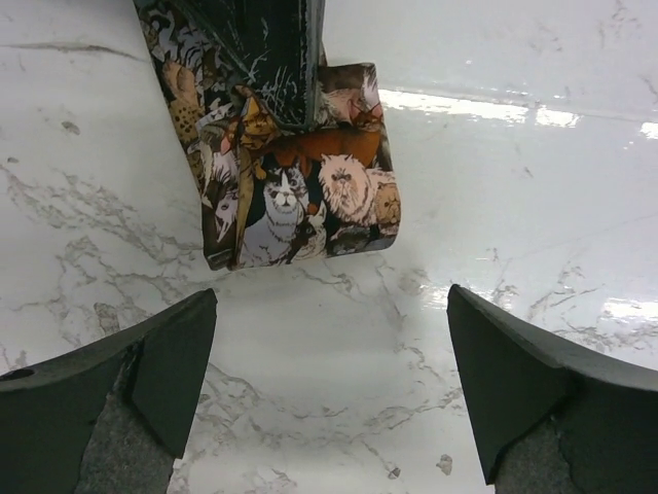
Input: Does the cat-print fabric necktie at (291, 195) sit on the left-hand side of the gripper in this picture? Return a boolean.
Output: true
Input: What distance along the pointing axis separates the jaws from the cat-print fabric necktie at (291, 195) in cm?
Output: 1.3 cm
